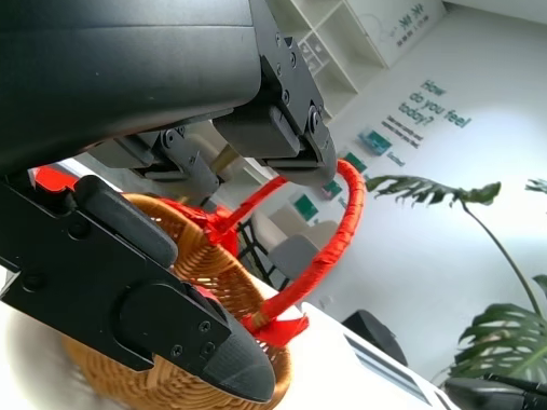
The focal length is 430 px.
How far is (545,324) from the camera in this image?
1504 millimetres

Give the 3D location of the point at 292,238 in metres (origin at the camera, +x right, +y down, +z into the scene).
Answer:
(0.126, 0.225, 2.837)

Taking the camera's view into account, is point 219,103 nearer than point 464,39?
Yes

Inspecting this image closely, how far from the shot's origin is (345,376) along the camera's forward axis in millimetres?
698

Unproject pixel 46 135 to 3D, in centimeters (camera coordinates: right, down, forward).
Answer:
(-3.4, -1.0, 6.2)

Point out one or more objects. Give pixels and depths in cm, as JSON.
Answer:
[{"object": "basket", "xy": [177, 382], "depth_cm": 23.9}]

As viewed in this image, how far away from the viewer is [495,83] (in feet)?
10.52

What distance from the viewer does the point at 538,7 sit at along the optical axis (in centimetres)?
302.6

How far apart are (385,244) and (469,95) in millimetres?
1318

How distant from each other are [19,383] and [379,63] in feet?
13.77

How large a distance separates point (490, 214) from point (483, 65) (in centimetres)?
128.9

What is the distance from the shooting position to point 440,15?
392.6 cm

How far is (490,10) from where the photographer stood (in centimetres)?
344.3

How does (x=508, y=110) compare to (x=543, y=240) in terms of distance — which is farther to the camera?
(x=508, y=110)

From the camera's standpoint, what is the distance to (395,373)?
3.164 feet

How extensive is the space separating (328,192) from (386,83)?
1.15m

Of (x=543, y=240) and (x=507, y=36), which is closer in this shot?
(x=543, y=240)

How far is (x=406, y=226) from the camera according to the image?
3098 mm
